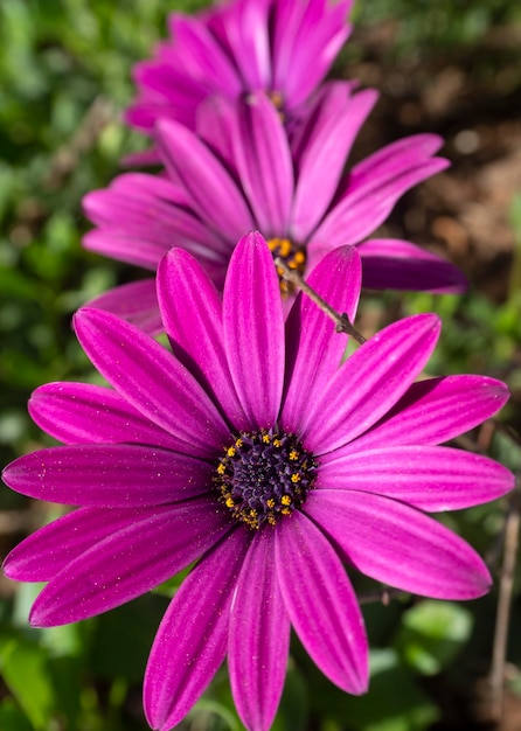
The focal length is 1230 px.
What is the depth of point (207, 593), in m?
0.151
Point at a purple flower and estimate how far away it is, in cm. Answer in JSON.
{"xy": [266, 197], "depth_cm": 18.8}
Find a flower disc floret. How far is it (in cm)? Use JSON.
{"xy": [264, 477], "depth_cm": 16.5}
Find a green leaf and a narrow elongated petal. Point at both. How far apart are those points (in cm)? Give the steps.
Green leaf: pixel (432, 635), depth ≈ 20.2 cm
Narrow elongated petal: pixel (130, 562), depth ≈ 14.8 cm
Offset across the image ≈ 4.9 cm
Depth offset = 20.2 - 14.8 = 5.4 cm
Distance = √(offset across the image² + depth offset²) = √(4.9² + 5.4²) = 7.3 cm
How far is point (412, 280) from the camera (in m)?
0.172
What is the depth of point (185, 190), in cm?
18.2
